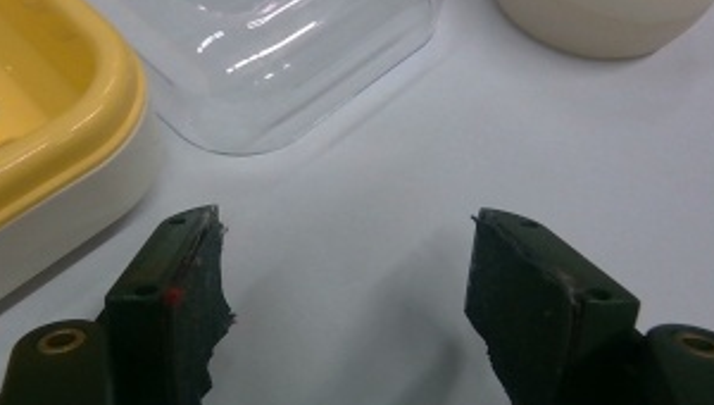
1. Where along the depth axis is the spot at (246, 44), counting from the camera (centimeters)?
15.4
2. Please tell me the depth of the spot at (17, 22) as seen from the camera. Report lengths in centimeters.
12.4
3. How far away does the spot at (77, 106) sit from the point where this was shot (centimeters)?
8.9
4. What's the distance from my viewpoint to the spot at (393, 58) (centimeters)?
15.8
5. Check the photo: how much farther is the spot at (467, 70) than the spot at (91, 220) (centimeters)?
5.5
6. From this vantage point, how far off is the spot at (353, 248) (centimeters)?
12.4
